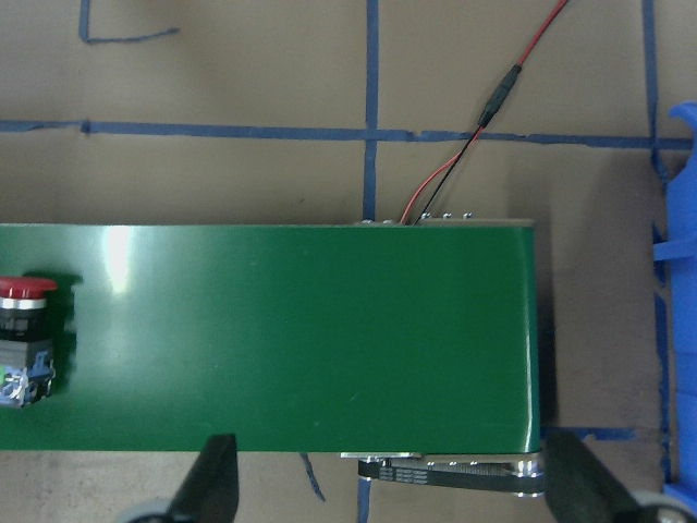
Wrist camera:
1. How far off is the spot at pixel (399, 412) from whoever took this picture? Answer in a sentence.
I'd say 33.2 cm.
2. Give me the range from the camera to the spot at pixel (264, 182). Tell me briefly.
About 41.5 cm from the camera.
3. How far is the spot at pixel (276, 205) from me, looking through this camera? Answer in a sentence.
It's about 41.3 cm away.
4. How much distance separates the camera from the spot at pixel (183, 507)? Tell me briefly.
11.0 cm.
5. distance from the spot at pixel (668, 494) to the spot at pixel (264, 182)? Tell me briefly.
Approximately 40.1 cm.
6. What's the range from the camera to the spot at pixel (636, 382)? Answer in a sentence.
I'd estimate 40.5 cm.
